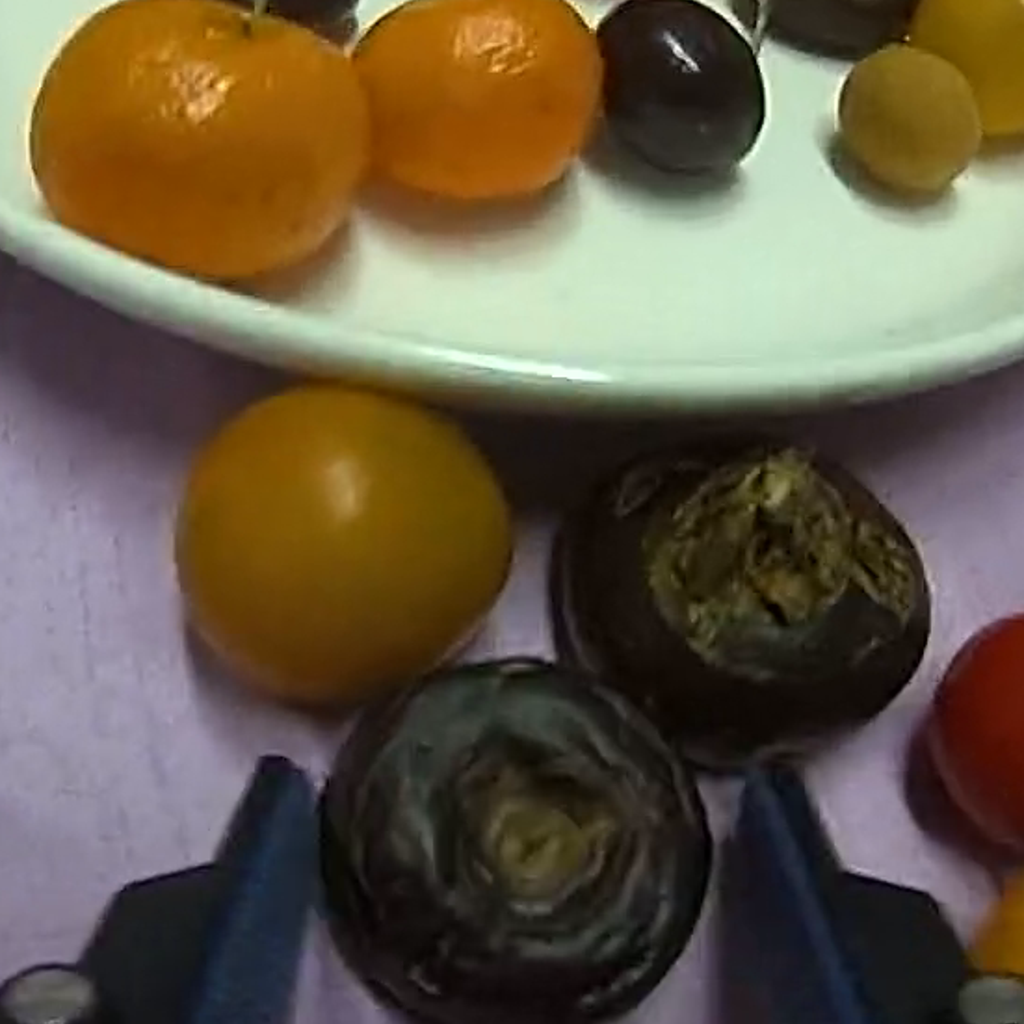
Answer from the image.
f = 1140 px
Input: answer left or right: which way must the yellow tomato at column 344, row 538 move to be horizontally centred in the image?
Output: right
Input: Does the width of the yellow tomato at column 344, row 538 fall short of 0.06 metres? Yes or no?
Output: yes
